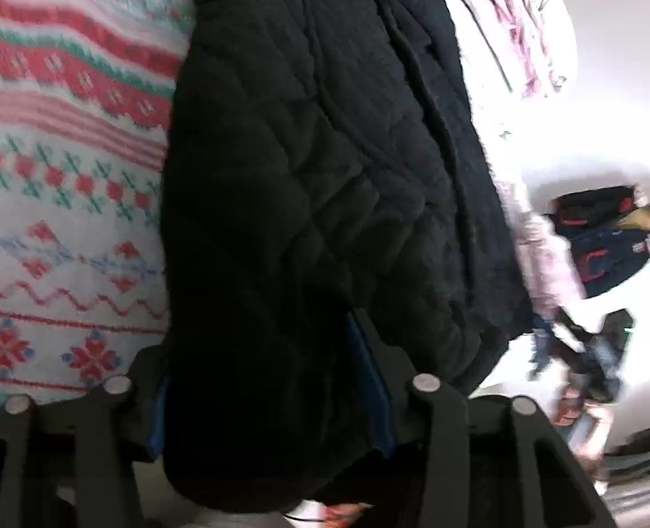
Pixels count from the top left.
Q: the camera and the spot at pixel (494, 59) less than 40cm apart?
A: no
Q: Which is nearer to us in this shot, the spot at pixel (367, 243) or the spot at pixel (242, 242)?
A: spot at pixel (242, 242)
Q: In terms of distance to the camera, which is greater: the spot at pixel (383, 104) or the spot at pixel (8, 293)?
A: spot at pixel (383, 104)
Q: What's the camera depth reading for the spot at pixel (486, 185) (cm)? Leave out the unit.
A: 45.9
Q: Work out how far the spot at pixel (124, 399) is from the camera's viewpoint. Measure in cm. Leave out the unit.
A: 6.8
